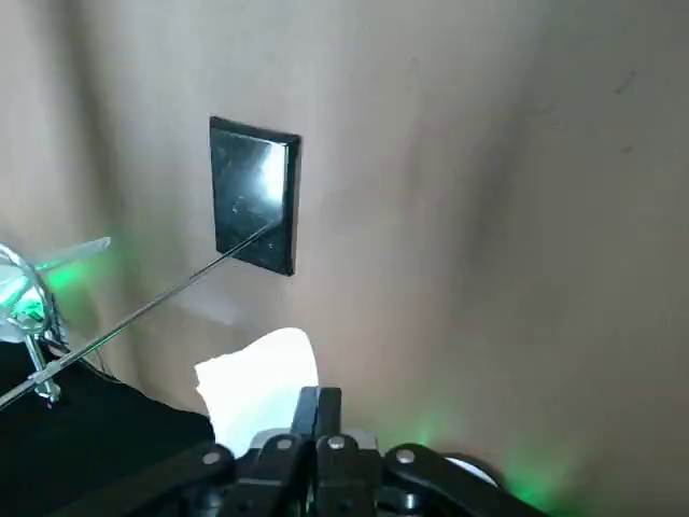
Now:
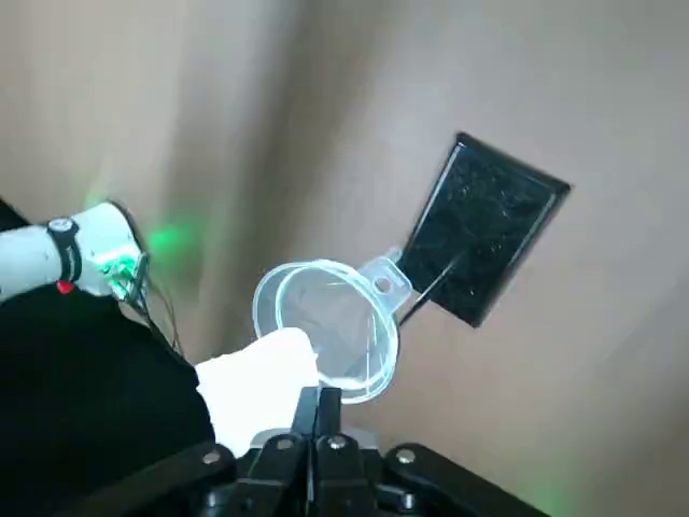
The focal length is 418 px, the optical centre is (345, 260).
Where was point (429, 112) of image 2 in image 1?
[186, 107]
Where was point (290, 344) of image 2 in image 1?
moved
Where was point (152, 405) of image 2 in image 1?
[90, 425]
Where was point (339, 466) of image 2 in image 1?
on the gripper
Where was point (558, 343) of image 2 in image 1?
[349, 269]
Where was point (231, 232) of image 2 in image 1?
[101, 253]
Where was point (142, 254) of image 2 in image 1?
[47, 295]
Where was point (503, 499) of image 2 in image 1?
on the gripper
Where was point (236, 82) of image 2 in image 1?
[50, 123]
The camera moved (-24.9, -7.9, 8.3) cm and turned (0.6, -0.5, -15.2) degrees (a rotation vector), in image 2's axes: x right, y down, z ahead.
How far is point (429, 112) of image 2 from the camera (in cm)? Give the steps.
Same point in image 1: (186, 107)
Lens distortion: small
Corrected for the turn = (186, 107) rotated by (-0.6, 0.5, 15.2) degrees = (235, 77)
Disparity in x = 235 - 429 = -194 px
Pixels from centre = 235 - 345 = -110 px
Depth = (focal length * move right - pixels from centre * move ahead) / disparity = (418 * (-24.9) - (-110) * 8.3) / (-194) = (-10408.2 - (-913)) / (-194) = -9495.2 / (-194) = 48.9 cm
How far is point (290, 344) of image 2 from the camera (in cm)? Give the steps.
Same point in image 1: it moved, so can't triangulate
Depth by eye: about 18.4 cm
